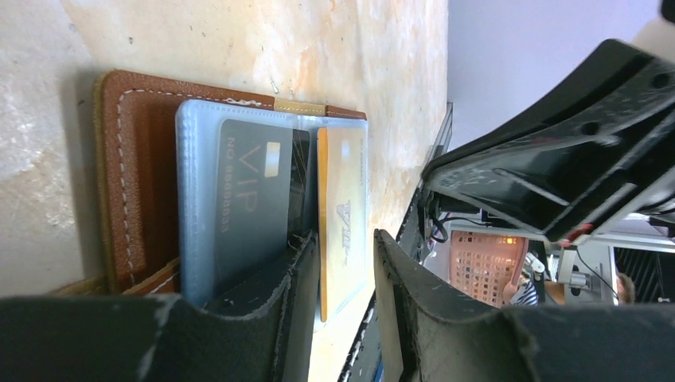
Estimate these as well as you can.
In 'the gold card at (341,147) is ___ the camera than the grey credit card at (263,153)', which phrase, closer to or farther from, would make the sentence wrong?
(A) closer to
(B) farther from
Answer: A
Sorting objects by depth in ascending order, with depth measured from the camera, which comes last, the gold card at (341,147) or the grey credit card at (263,153)?
(A) the gold card
(B) the grey credit card
Answer: A
